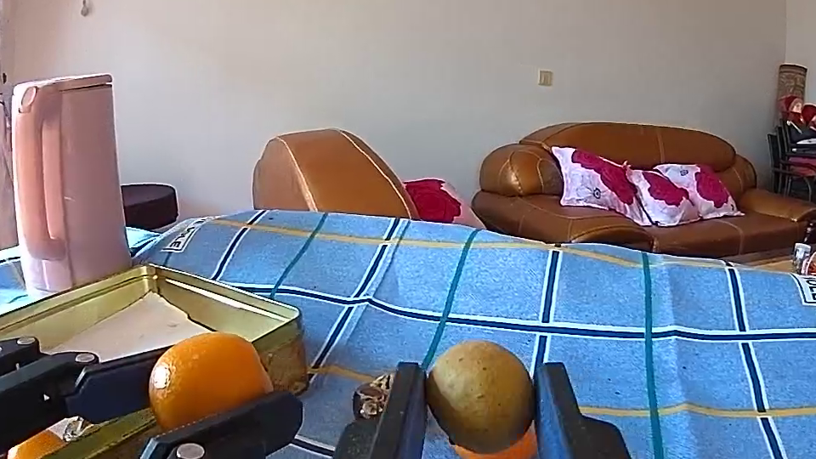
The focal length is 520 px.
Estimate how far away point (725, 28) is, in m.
3.414
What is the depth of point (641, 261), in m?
0.430
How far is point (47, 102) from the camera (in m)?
0.339
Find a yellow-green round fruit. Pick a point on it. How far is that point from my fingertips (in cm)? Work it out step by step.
Where the fingertips would meet: pixel (479, 387), depth ~ 12.9 cm
Yellow-green round fruit: pixel (483, 393), depth ~ 11.0 cm
Forward = object depth - fingertip depth = 11.0 - 12.9 = -1.9 cm
Right of the fingertips ~ 0.1 cm
Down from the fingertips ~ -0.4 cm
Straight-line distance = sqrt(forward**2 + right**2 + down**2) = sqrt((-1.9)**2 + 0.1**2 + (-0.4)**2) = 1.9 cm
